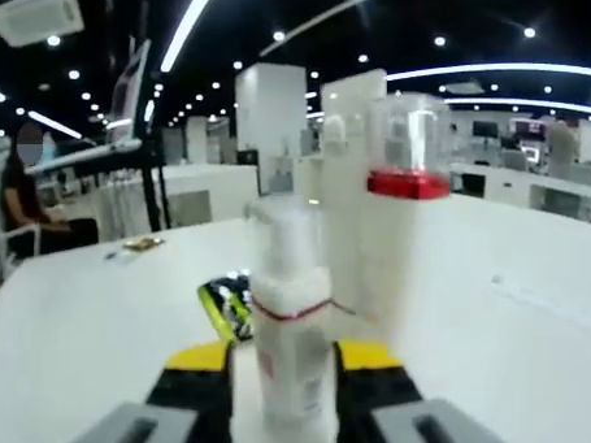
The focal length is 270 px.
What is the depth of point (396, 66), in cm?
431.7
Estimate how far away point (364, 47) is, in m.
3.759
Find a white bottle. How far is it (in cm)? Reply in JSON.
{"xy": [290, 283], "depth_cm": 8.9}
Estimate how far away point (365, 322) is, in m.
0.136
